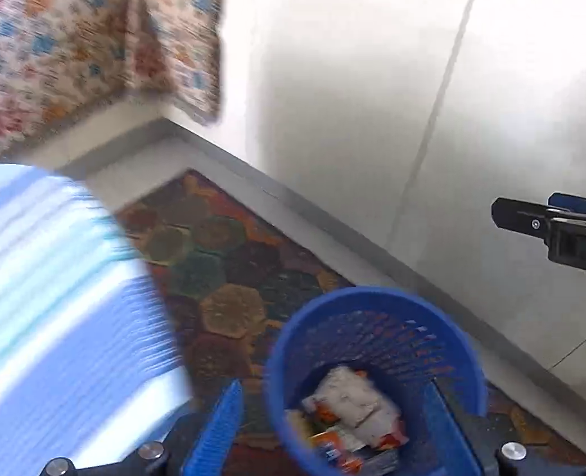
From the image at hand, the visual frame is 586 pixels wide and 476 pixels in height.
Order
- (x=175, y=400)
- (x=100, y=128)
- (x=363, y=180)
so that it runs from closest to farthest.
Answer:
(x=175, y=400) → (x=363, y=180) → (x=100, y=128)

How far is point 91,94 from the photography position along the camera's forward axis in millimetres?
787

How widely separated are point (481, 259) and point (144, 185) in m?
0.875

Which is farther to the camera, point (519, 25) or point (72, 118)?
point (72, 118)

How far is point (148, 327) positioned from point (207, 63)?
0.742m

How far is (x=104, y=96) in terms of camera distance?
82.8 cm

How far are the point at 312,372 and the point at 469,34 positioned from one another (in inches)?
21.19

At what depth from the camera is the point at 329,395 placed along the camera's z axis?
460 mm

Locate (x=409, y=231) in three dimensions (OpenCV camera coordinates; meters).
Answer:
(0.212, -0.015, 0.609)

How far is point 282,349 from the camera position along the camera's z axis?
1.123 feet

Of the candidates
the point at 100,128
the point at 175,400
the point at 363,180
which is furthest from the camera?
the point at 100,128

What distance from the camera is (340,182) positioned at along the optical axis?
0.670m

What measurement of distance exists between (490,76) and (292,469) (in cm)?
63.8

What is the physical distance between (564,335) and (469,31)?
516mm

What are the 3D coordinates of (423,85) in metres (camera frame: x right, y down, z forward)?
(0.182, -0.231, 0.448)

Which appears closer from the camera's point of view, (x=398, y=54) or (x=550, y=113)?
(x=550, y=113)

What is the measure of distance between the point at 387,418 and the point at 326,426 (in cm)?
9.9

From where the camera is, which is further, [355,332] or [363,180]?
[363,180]

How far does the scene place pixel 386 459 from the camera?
0.429 metres

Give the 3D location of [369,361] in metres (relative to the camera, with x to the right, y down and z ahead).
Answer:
(0.118, 0.192, 0.507)

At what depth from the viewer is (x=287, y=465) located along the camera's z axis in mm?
448

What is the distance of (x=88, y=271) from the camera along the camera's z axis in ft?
0.498

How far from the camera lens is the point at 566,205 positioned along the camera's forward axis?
13.4cm
